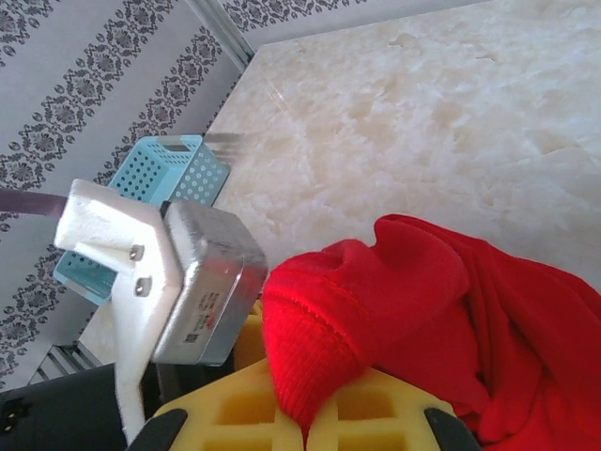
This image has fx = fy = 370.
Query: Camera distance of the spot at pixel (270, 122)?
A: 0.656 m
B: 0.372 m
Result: A
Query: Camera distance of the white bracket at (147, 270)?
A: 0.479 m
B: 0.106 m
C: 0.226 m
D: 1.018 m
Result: B
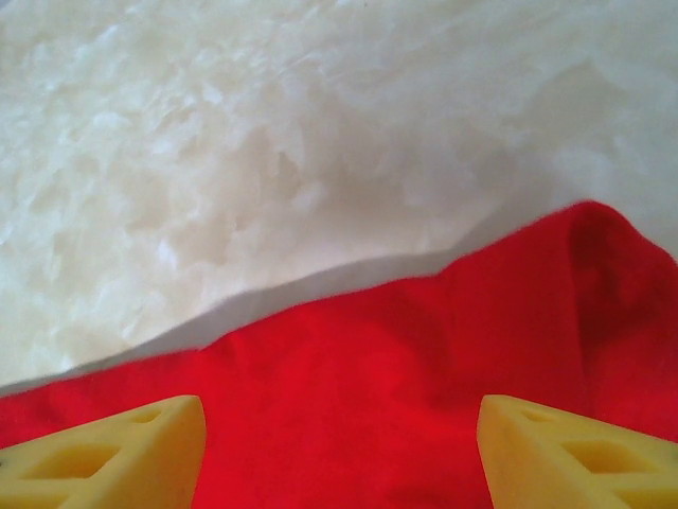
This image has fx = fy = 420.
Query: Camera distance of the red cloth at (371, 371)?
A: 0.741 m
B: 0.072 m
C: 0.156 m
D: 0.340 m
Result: C
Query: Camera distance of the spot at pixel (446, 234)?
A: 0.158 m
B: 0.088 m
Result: A
